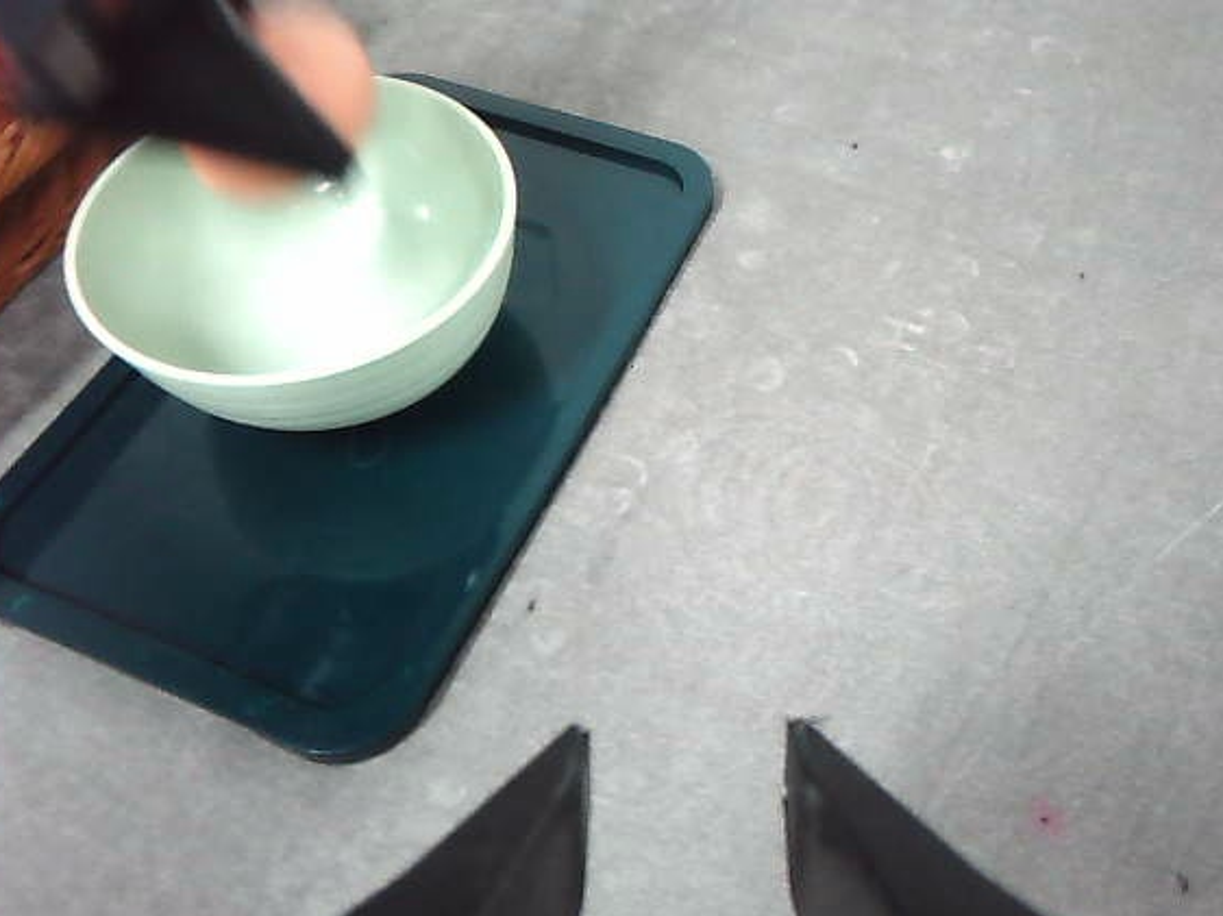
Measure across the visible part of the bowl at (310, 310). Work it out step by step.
Physical size ~ 12.4 cm
Opposite edges: (85, 324), (515, 213)
Size in the image = sqrt((515 - 85)**2 + (324 - 213)**2) = 444 px
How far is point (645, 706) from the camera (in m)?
0.284
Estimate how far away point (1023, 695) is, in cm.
28.6
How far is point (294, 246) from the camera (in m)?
0.347
